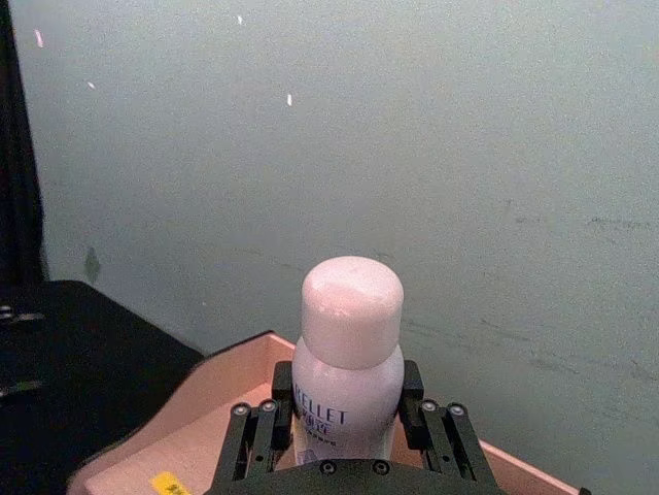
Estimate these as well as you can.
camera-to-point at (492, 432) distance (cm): 36.5
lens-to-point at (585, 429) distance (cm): 31.9
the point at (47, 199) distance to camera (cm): 84.6
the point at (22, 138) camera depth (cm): 81.4
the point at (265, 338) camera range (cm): 39.3
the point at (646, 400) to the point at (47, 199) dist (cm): 101.2
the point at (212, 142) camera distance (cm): 51.3
